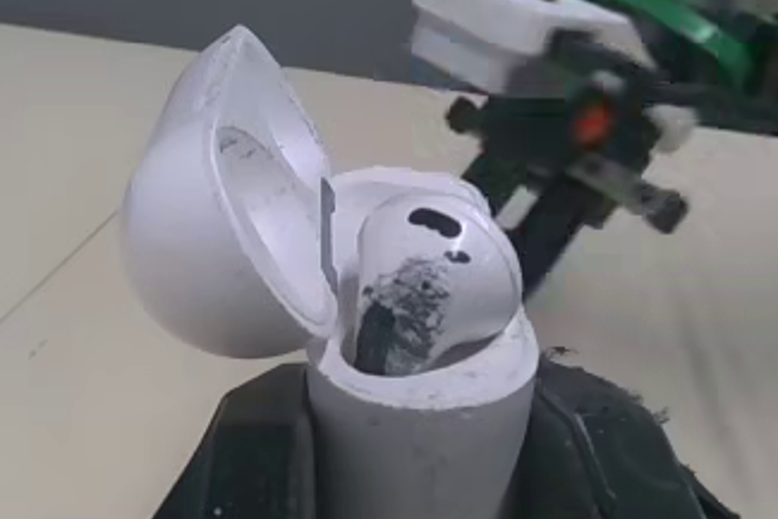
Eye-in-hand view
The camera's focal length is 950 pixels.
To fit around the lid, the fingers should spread 2cm.
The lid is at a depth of 8cm.
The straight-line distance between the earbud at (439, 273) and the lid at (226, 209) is 2cm.
